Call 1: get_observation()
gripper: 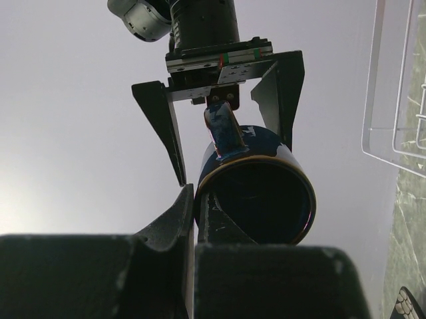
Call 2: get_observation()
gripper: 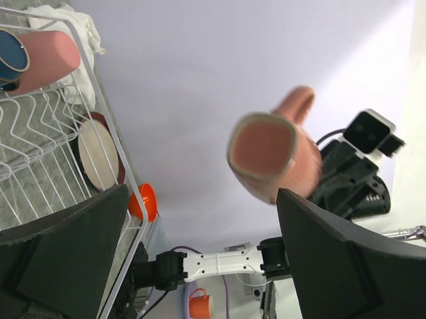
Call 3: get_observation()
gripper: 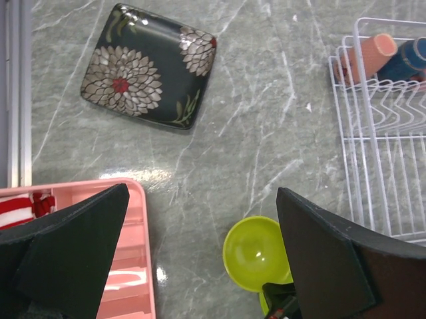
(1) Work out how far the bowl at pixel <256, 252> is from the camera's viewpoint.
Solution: 43.2 cm
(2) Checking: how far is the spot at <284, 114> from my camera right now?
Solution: 50.9 cm
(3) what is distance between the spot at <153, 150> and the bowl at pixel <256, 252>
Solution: 24.5 cm
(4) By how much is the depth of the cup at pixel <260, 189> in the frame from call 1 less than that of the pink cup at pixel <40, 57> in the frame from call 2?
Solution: 18.3 cm
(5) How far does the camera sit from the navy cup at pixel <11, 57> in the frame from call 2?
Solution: 30.4 cm
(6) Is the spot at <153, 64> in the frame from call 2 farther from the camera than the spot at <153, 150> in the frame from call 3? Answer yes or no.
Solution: yes
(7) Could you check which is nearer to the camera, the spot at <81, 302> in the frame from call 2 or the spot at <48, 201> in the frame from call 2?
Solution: the spot at <81, 302> in the frame from call 2
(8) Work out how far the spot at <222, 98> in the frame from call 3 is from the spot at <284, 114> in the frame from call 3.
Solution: 12.8 cm
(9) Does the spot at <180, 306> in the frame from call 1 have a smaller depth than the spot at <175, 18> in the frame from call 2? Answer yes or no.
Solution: yes
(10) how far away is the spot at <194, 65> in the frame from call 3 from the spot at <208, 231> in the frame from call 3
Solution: 29.8 cm
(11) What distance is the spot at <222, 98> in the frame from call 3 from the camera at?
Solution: 48.9 cm
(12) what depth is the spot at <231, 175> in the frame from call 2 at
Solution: 87.0 cm
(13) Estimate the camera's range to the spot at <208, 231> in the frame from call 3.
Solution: 44.8 cm
